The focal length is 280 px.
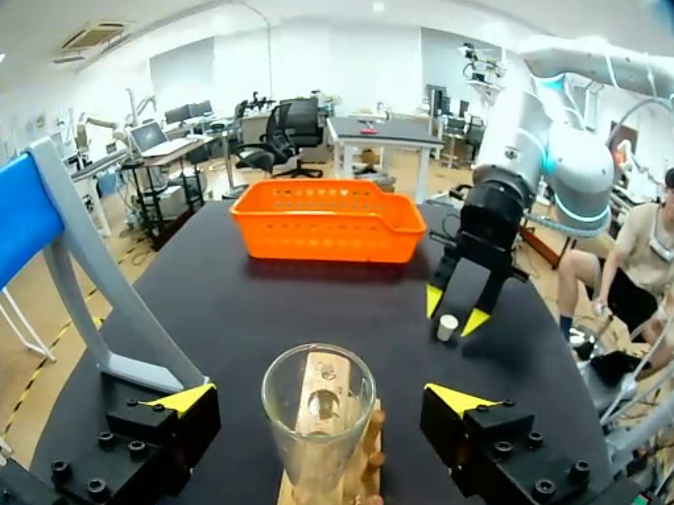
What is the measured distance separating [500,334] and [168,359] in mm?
386

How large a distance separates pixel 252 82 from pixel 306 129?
96.98 inches

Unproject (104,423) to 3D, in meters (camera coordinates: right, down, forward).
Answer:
(-0.251, 0.178, 0.180)

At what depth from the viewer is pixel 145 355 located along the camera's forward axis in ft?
0.881

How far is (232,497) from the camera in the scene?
0.151 metres

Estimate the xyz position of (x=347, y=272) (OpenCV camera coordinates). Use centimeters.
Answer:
(1.6, 3.0, 42.0)

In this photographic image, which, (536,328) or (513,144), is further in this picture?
(536,328)

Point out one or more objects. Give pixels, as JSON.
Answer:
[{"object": "glass test tube", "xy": [317, 418]}]

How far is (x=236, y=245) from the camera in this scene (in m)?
0.480

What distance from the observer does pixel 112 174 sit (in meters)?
3.445

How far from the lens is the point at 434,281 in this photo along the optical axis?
324mm

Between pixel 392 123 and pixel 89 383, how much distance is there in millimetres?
2668

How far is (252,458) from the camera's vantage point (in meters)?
0.187

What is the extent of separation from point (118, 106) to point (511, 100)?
19.831 ft

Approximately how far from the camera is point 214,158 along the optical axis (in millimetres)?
4219

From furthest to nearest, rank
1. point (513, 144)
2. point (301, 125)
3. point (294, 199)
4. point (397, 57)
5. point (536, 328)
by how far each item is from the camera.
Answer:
1. point (397, 57)
2. point (301, 125)
3. point (294, 199)
4. point (536, 328)
5. point (513, 144)

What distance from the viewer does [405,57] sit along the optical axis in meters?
3.947

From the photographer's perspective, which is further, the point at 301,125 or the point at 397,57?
the point at 397,57
